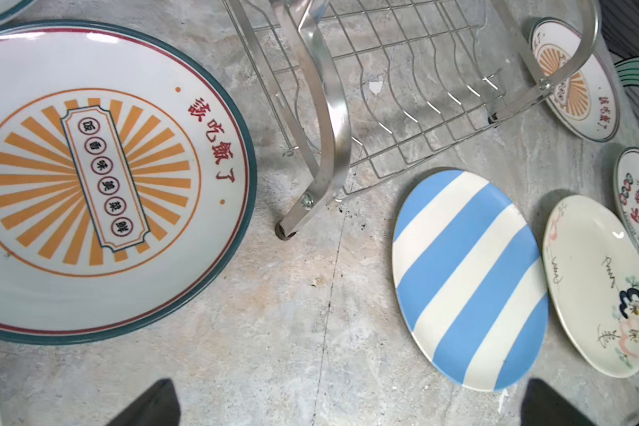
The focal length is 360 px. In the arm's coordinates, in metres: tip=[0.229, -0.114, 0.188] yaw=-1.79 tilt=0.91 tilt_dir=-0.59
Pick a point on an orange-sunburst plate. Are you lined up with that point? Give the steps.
Orange-sunburst plate: at (60, 182)
Going straight down, the gripper lands at: (235, 358)
Error right in the image ≈ -0.122 m
Error up in the image ≈ 0.103 m
Image right, in the arm's axes = (cos(yaw), sin(yaw)) = (cos(-1.79), sin(-1.79)) = (-0.217, -0.976)
Image up, in the arm's axes = (-sin(yaw), cos(yaw)) = (0.976, -0.217)
Move = error right × image right + error up × image up = -0.122 × (-0.217, -0.976) + 0.103 × (0.976, -0.217) = (0.127, 0.097) m
Goal = tip + move = (0.229, -0.114) + (0.127, 0.097) = (0.356, -0.017) m
Distance to move = √(0.127² + 0.097²) = 0.160 m
Lined up (within 0.02 m)? 0.160 ≥ 0.02, so no
